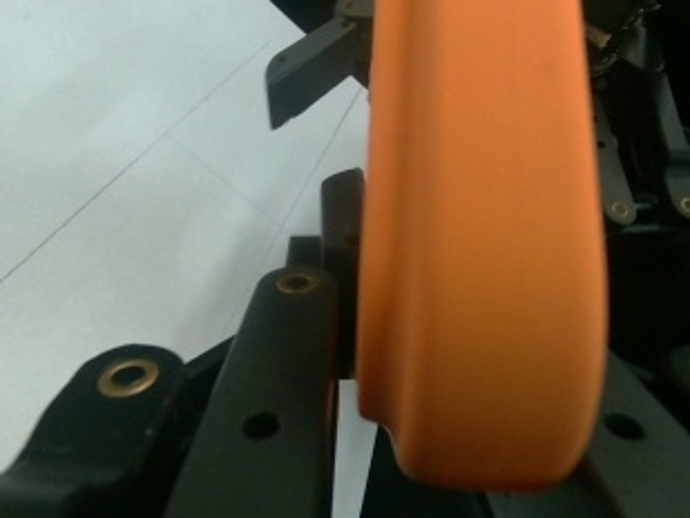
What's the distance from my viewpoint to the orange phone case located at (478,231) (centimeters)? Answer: about 5.1 cm
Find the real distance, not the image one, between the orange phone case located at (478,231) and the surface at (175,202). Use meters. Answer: about 0.250 m
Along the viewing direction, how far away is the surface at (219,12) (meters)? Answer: about 0.397 m
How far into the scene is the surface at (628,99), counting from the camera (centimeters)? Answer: about 16.9 cm
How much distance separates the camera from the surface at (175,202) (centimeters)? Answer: about 27.4 cm
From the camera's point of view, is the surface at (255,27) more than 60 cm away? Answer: no
